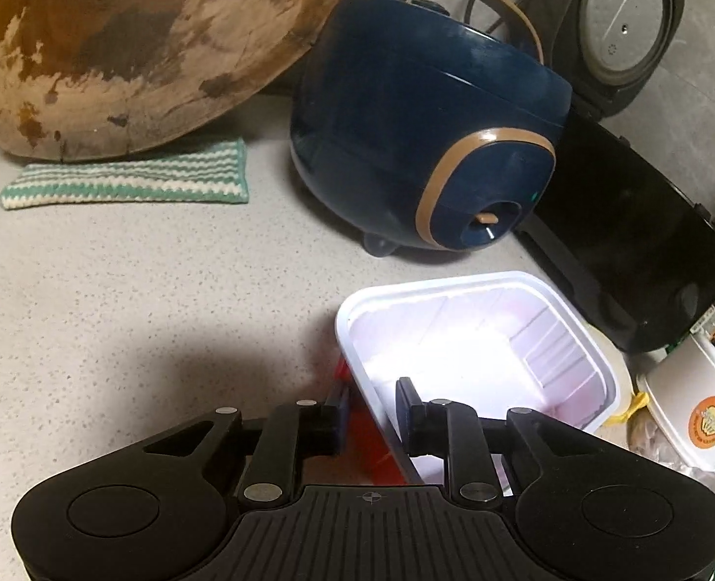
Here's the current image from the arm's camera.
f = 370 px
> does the blue cooker @ (418, 135) exceed 8.6 centimetres in distance from the camera
Write 1 for yes and 0 for no.
1
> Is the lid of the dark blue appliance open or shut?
It is shut.
> How far into the scene is the wooden board @ (124, 57), counting from the camera? Measure in cm. A rough figure will do. Digits only.
21
> Which is at less depth: the bench @ (124, 287) or the striped cloth @ (124, 180)?
bench
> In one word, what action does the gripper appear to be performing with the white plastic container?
Grasping
> I need to know which is nearer the camera, the black cooker @ (629, 268) or the point at (429, 492).
point at (429, 492)
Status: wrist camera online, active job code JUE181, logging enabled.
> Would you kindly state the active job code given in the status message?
The active job code is JUE181.
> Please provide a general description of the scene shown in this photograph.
The photograph shows a speckled light countertop with a dark blue appliance with gold-coloured trim, a black appliance, a worn wooden object and a green and white striped cloth. A white plastic container is positioned at the black gripper in the foreground. A white tub with an orange label is partly visible at the right edge.
